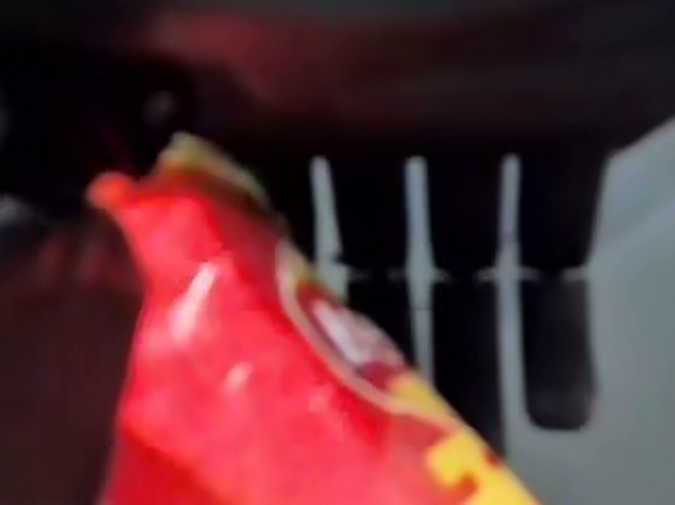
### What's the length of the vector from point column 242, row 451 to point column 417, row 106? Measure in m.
Straight line: 0.050 m.

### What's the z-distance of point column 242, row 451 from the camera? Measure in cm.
8.5 cm.

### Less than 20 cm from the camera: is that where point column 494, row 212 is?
Yep

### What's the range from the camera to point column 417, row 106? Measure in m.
Point column 417, row 106 sits about 0.068 m away.

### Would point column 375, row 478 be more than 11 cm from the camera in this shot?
Nope

